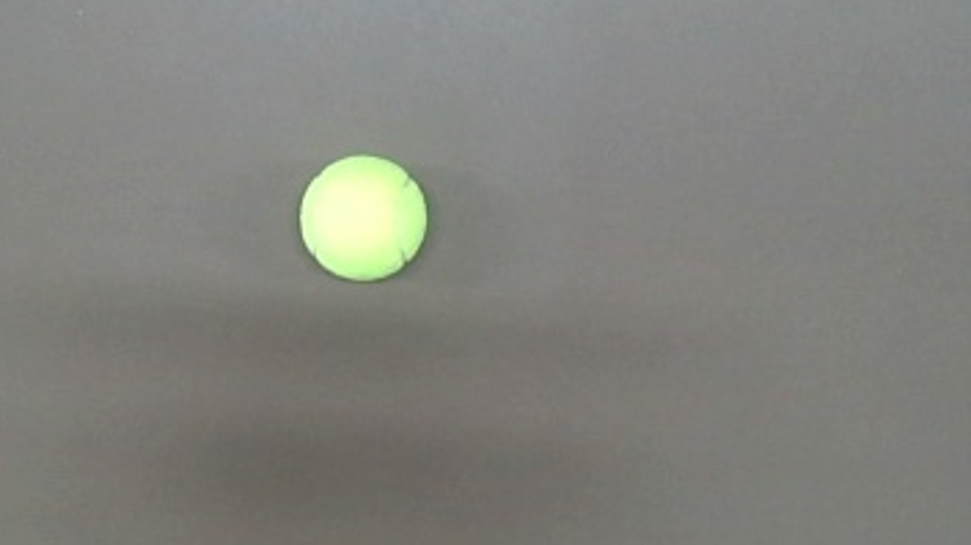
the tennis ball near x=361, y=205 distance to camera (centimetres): 54.3
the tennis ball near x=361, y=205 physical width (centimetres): 6.4
